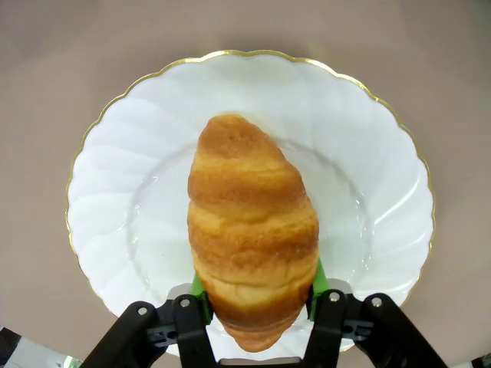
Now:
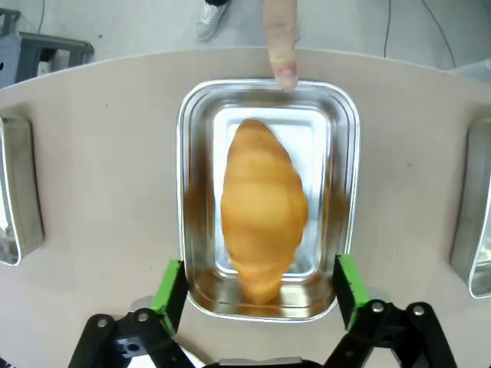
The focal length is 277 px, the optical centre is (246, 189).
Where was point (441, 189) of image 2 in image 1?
out of view
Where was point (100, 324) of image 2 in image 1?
on the gripper
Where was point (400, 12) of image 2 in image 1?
out of view
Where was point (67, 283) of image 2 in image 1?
[72, 20]
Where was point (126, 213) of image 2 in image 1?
out of view
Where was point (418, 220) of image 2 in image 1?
out of view
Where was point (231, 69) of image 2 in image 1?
out of view
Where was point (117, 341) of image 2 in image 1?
on the gripper
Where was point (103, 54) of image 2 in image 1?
out of view
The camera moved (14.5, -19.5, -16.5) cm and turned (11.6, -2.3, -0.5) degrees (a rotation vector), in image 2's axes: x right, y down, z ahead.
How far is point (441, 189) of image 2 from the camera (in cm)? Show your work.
Same point in image 1: out of view, so can't triangulate
Estimated depth ≈ 22.9 cm
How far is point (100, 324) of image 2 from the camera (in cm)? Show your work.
Same point in image 1: it moves with the camera, so can't triangulate
Estimated depth ≈ 8.8 cm
